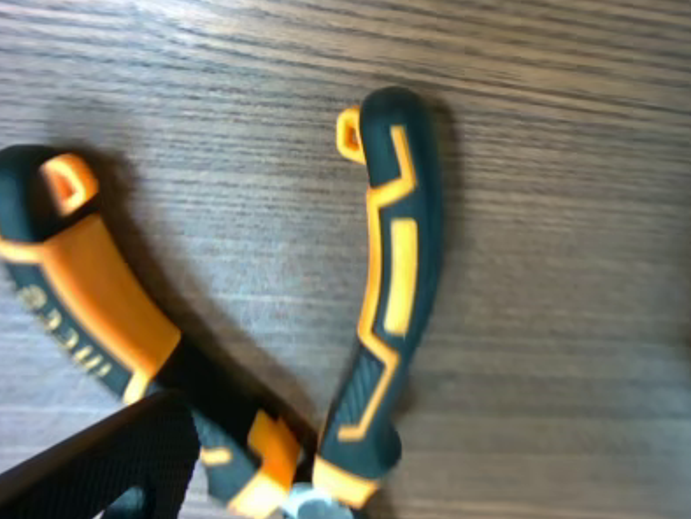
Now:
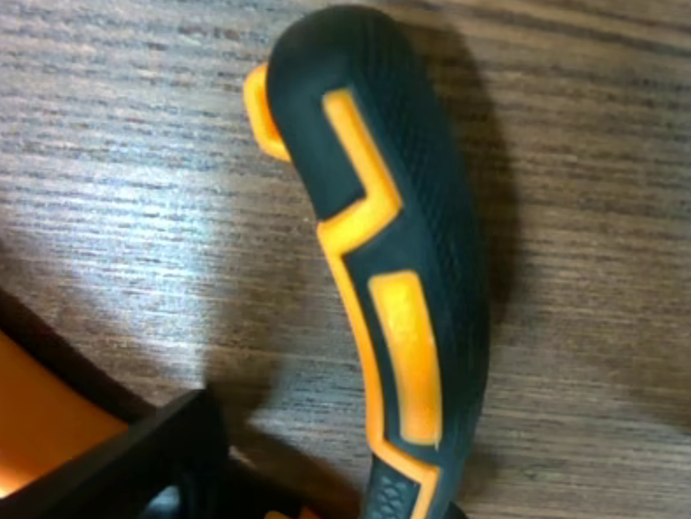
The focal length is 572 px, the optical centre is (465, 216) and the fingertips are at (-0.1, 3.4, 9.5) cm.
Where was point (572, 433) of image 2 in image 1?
[467, 350]
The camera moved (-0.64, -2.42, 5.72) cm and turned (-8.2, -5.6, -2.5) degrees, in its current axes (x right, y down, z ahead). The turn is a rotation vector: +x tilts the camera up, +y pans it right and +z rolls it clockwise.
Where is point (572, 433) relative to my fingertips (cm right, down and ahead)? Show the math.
In image 1: (467, 350)
Lens distortion: small
Corrected for the turn = (467, 350) rotated by (8.2, 5.6, 2.5) degrees = (519, 267)
Parallax in y = 267 - 433 = -166 px
Pixels from centre = 267 - 216 = 51 px
Depth = (focal length * move down - pixels from centre * move ahead) / parallax = (572 * (-2.42) - 51 * 5.72) / (-166) = (-1384.24 - 291.72) / (-166) = -1675.96 / (-166) = 10.1 cm
Right of the camera = (x - centre x) * depth / focal length = (572 - 465) * 10.1 / 572 = 1.9 cm
Down from the camera = (y - centre y) * depth / focal length = (433 - 216) * 10.1 / 572 = 3.8 cm
Offset = (right, down, depth) - fingertips = (1.9, 3.8, 10.1) - (-0.1, 3.4, 9.5) = (2.0, 0.4, 0.6) cm
Between the fingers? maybe
